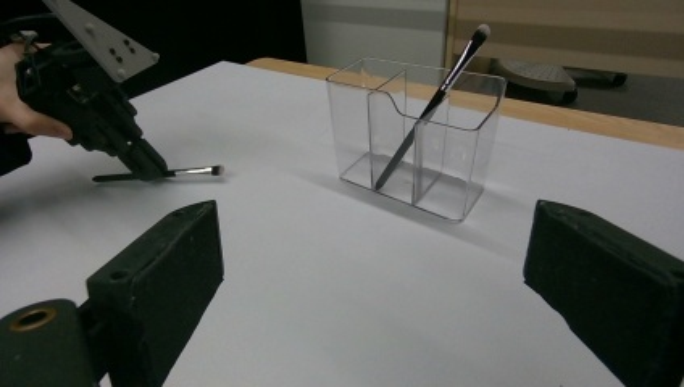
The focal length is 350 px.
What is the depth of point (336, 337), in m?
0.216
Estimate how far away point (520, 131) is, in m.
0.384
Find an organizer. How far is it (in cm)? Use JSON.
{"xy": [381, 91], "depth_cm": 25.6}
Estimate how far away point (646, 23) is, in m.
1.071
